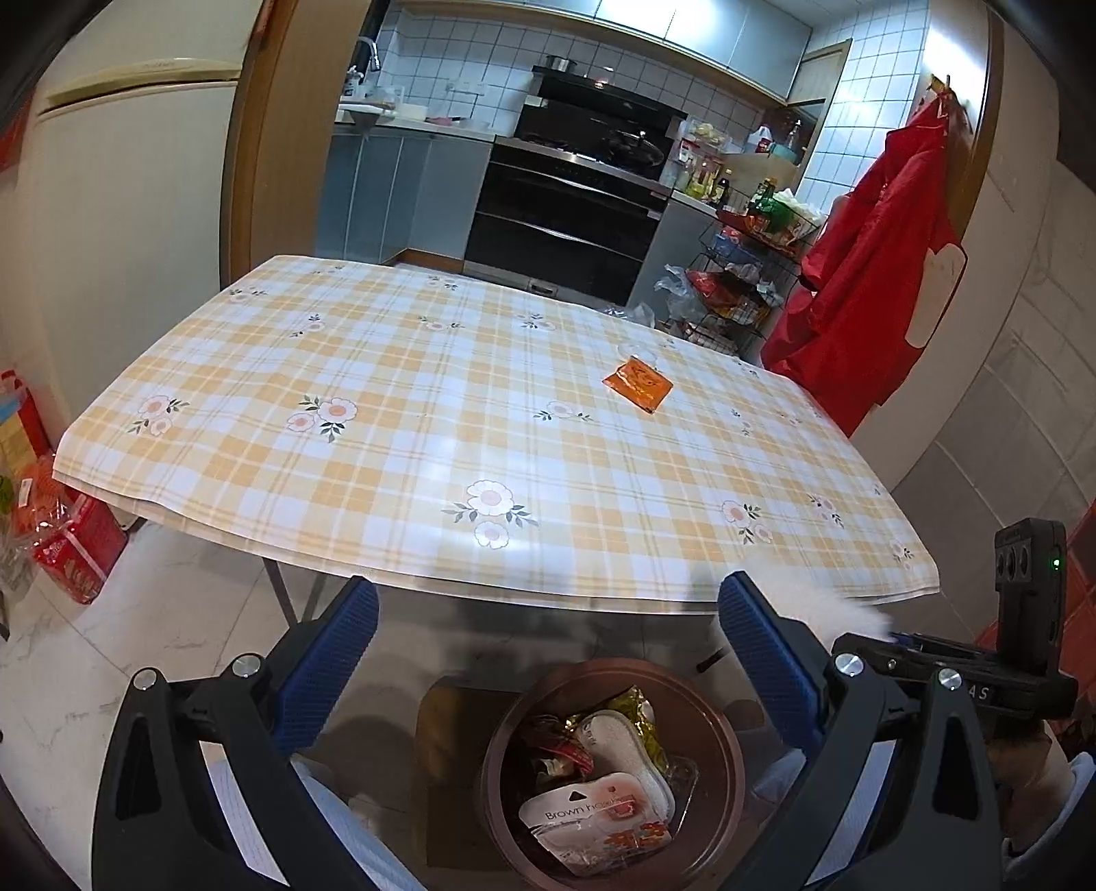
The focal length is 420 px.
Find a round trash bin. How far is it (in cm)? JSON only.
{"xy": [694, 731], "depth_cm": 36.1}
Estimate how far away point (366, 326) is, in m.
0.49
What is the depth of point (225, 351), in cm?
37.8
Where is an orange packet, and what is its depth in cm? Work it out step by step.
Pixel: (637, 382)
Edges: (617, 368), (662, 399)
Size in the image = √((662 - 617)² + (399 - 368)²) = 55 px
Real size ≈ 7.6 cm
Depth = focal length · real size / size in the image = 420 · 7.6 / 55 = 58.0 cm
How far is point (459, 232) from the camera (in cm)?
195.1
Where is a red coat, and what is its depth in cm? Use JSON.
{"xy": [850, 341], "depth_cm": 73.1}
